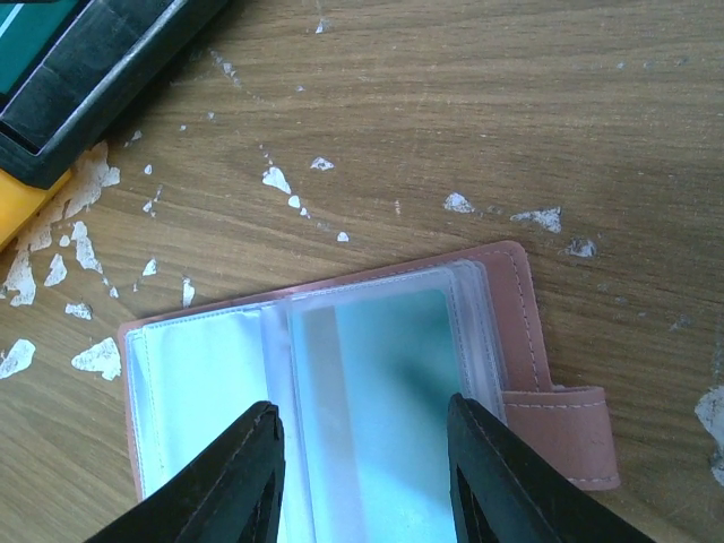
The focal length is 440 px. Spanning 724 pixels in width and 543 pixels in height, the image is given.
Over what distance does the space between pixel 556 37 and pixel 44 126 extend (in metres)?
0.178

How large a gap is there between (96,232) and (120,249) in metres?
0.019

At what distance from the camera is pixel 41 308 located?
216mm

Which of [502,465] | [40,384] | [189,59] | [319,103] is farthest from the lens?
[40,384]

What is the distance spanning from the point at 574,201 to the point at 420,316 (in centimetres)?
5.0

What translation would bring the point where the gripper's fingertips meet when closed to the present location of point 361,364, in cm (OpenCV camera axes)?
(-0.1, -0.7, 2.8)

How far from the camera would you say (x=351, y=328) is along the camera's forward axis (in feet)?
0.414

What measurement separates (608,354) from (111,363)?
19.0 cm

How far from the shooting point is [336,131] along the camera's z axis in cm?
14.8

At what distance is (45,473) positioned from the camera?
0.683 feet

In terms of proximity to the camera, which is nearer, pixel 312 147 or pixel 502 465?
pixel 502 465

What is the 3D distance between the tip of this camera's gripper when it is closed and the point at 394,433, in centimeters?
2.6

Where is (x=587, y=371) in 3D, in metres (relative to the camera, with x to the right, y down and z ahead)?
(0.057, 0.025, 0.113)

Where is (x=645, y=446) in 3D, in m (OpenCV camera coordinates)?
(0.068, 0.042, 0.106)

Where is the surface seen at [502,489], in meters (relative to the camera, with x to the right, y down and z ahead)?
(0.021, 0.032, 0.065)

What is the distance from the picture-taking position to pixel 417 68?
137 mm

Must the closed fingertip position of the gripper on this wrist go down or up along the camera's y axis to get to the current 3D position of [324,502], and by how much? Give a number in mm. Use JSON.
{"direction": "down", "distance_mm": 35}

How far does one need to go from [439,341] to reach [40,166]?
0.533ft

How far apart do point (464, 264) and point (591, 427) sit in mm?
47

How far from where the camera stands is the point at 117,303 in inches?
7.54

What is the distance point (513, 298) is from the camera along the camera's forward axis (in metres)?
0.121

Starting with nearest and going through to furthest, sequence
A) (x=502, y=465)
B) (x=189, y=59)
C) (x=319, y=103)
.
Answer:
(x=502, y=465), (x=319, y=103), (x=189, y=59)

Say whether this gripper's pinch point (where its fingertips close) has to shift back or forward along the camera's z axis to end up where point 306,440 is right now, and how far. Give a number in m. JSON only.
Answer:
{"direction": "forward", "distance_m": 0.039}

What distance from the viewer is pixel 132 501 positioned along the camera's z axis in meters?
0.181

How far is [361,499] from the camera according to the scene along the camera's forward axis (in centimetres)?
12.3

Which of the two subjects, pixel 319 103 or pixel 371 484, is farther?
pixel 319 103

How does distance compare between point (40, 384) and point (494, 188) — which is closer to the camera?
point (494, 188)
